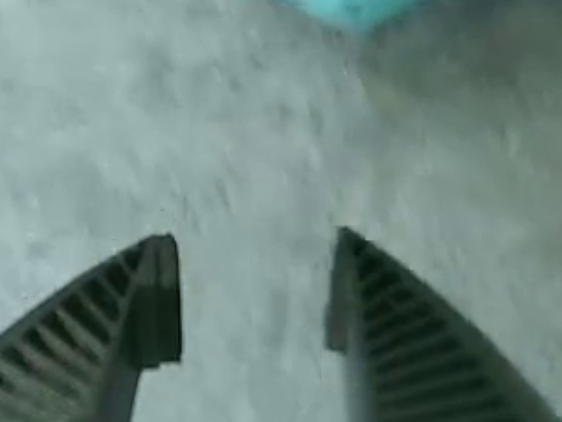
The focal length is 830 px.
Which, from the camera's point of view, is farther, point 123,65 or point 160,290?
point 123,65

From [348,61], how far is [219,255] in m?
0.071

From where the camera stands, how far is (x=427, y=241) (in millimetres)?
251

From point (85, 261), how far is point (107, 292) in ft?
0.467

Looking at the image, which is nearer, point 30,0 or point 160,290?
point 160,290

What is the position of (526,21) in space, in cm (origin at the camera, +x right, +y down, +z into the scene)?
(7.2, -5.6, 24.5)

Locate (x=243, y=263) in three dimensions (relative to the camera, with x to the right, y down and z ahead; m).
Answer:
(-0.011, 0.016, 0.254)

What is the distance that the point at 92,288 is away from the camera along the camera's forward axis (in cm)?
11.9

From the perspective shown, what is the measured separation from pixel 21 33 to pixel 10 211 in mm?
56

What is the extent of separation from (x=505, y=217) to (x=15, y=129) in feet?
0.495

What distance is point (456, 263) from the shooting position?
251mm

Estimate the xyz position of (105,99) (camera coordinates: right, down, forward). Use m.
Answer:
(-0.054, -0.034, 0.251)

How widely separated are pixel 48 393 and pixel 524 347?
18.5 centimetres

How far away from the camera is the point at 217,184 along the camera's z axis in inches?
9.92

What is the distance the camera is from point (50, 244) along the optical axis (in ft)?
0.838

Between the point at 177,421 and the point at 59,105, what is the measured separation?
0.103m

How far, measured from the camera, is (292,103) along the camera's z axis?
9.80 inches

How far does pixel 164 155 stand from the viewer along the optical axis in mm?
252

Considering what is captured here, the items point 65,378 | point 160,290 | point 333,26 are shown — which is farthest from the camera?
point 333,26

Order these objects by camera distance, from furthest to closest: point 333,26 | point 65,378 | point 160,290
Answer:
1. point 333,26
2. point 160,290
3. point 65,378

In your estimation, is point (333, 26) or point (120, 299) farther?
point (333, 26)

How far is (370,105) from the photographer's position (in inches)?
9.77

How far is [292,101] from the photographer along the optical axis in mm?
249
